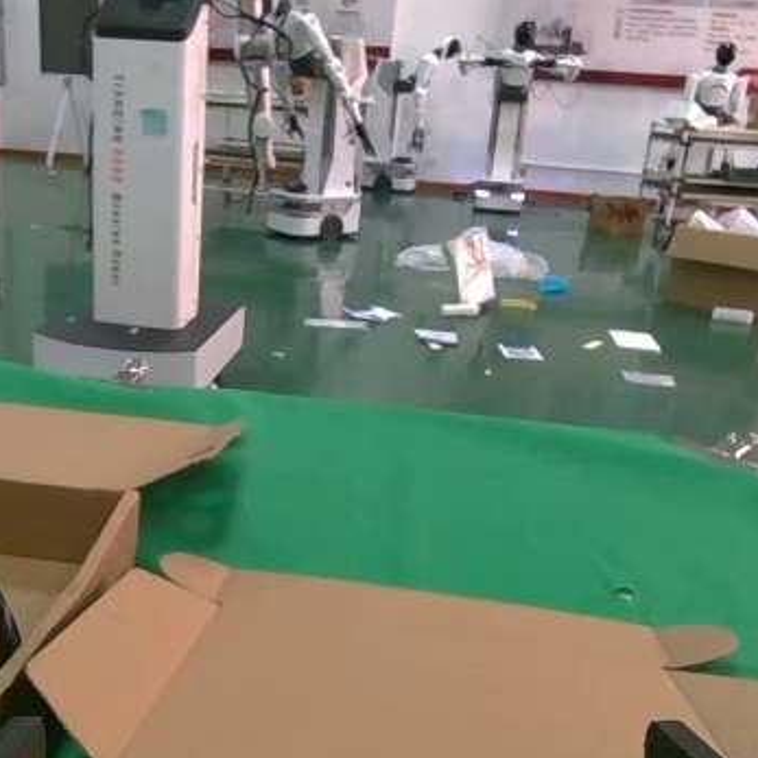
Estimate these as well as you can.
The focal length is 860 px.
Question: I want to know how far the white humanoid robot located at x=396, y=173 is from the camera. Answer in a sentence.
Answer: The white humanoid robot located at x=396, y=173 has a depth from the camera of 684.9 cm.

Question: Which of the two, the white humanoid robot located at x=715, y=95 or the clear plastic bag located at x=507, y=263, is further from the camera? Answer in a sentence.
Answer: Of the white humanoid robot located at x=715, y=95 and the clear plastic bag located at x=507, y=263, the one with the larger depth is the white humanoid robot.

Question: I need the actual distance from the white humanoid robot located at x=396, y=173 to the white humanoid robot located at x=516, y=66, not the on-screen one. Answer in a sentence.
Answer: A string stretched from the white humanoid robot located at x=396, y=173 to the white humanoid robot located at x=516, y=66 would measure 118.9 cm.

